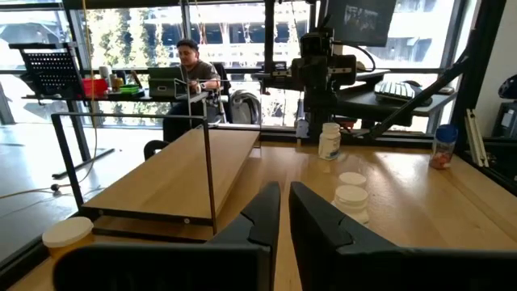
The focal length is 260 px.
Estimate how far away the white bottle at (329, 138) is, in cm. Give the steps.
Physical span ~ 9.1 cm
Opposite edges: (328, 159), (331, 122)
Span in the image = sqrt((331 - 328)**2 + (159 - 122)**2) = 37 px
Distance from the camera = focal length * physical span / span in the image = 260 * 9.1 / 37 = 63.9 cm
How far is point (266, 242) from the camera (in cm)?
5.8
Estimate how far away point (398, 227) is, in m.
0.380
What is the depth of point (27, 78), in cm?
165.9
